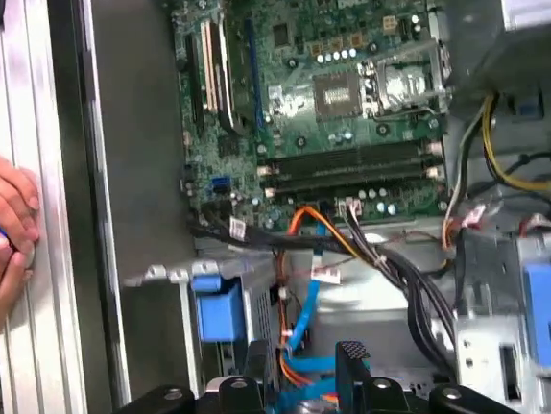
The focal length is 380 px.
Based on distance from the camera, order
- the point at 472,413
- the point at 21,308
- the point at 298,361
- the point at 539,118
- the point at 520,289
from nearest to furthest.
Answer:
the point at 472,413 → the point at 520,289 → the point at 298,361 → the point at 539,118 → the point at 21,308

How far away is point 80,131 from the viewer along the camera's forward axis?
9.23 inches

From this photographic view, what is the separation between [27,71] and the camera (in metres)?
0.46

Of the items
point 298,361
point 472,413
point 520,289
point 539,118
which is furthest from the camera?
point 539,118

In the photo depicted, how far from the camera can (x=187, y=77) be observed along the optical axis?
0.39 m

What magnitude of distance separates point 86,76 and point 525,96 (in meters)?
0.34

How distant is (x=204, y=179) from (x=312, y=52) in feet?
0.52

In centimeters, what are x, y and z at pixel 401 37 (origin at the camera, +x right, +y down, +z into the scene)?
(11.2, -14.9, 33.6)

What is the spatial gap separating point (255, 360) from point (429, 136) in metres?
0.26

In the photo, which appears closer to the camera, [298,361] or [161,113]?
[298,361]

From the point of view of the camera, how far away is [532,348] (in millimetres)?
181

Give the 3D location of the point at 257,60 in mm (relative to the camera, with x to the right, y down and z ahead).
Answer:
(-17, -142, 371)

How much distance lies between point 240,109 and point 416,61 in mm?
160

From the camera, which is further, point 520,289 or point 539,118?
point 539,118

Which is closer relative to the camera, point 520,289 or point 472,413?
point 472,413

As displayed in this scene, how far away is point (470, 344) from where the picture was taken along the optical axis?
0.627 ft

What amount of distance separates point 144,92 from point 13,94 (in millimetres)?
268

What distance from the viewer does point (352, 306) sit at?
36.6cm

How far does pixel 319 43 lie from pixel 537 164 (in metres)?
0.22

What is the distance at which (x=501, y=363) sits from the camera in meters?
0.19

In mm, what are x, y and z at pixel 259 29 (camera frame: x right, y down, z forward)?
(-15, -172, 370)

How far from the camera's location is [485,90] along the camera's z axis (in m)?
0.29

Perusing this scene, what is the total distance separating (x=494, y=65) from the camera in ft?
0.79
